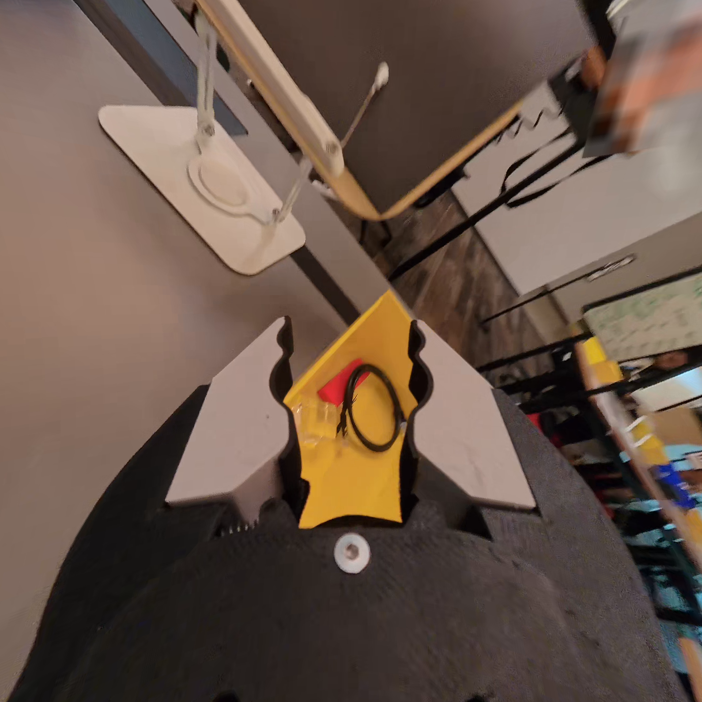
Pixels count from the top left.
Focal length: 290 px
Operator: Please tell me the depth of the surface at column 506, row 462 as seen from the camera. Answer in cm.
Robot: Roughly 6.9 centimeters from the viewpoint.
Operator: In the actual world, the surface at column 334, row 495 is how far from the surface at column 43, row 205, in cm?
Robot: roughly 38.8 centimeters
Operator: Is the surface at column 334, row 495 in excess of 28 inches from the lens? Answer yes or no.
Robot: No
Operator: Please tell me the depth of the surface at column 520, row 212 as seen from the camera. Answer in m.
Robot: Maybe 3.826 meters.
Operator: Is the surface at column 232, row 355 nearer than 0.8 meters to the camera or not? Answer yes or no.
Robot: Yes
